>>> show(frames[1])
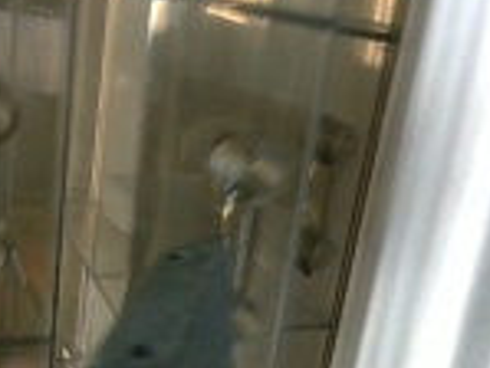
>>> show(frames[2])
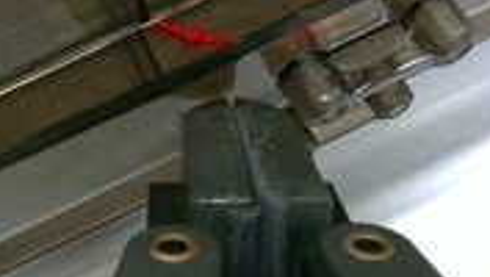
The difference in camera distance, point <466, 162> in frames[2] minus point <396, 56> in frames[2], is 2 inches.
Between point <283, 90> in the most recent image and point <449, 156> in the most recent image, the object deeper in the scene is point <449, 156> in the most recent image.
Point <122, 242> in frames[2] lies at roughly 6 inches from the camera.
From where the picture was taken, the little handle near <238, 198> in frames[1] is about 6 inches away.
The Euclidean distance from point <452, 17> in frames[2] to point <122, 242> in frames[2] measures 4 inches.
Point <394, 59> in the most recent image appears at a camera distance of 4 inches.
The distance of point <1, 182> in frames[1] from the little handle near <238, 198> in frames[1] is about 2 inches.
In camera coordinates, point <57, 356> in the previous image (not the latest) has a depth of 6 inches.
